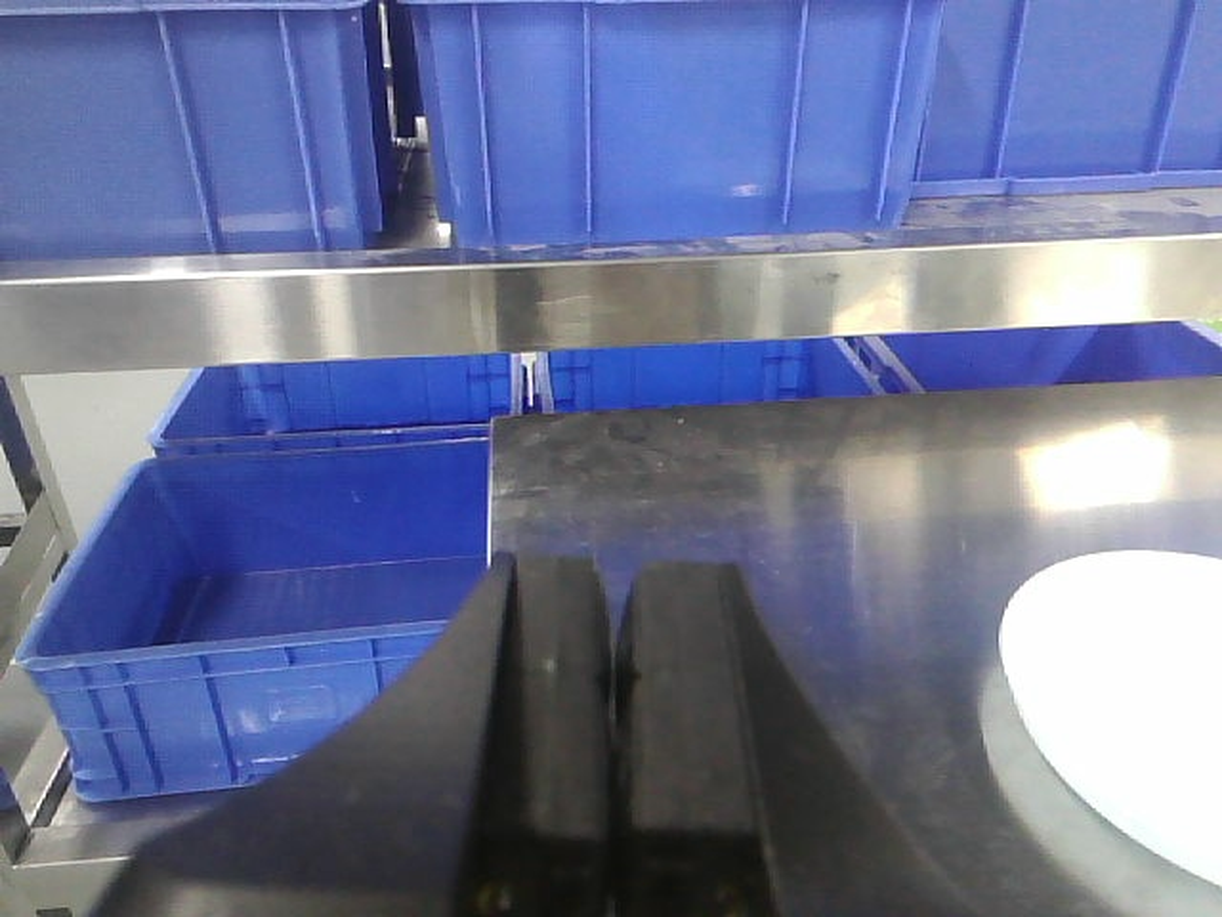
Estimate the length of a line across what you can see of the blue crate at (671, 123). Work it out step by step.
True size ≈ 31.7 cm
Opposite edges: (430, 123), (919, 123)
Size in pixels = 919 − 430 = 489 px
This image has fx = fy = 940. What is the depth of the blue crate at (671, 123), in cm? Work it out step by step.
Depth = focal length × true size / size in pixels = 940 × 31.7 / 489 = 60.9 cm
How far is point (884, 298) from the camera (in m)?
0.60
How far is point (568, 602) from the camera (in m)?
0.11
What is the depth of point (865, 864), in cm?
6.7
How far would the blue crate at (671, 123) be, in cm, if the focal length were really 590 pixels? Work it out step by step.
Depth = focal length × true size / size in pixels = 590 × 31.7 / 489 = 38.2 cm
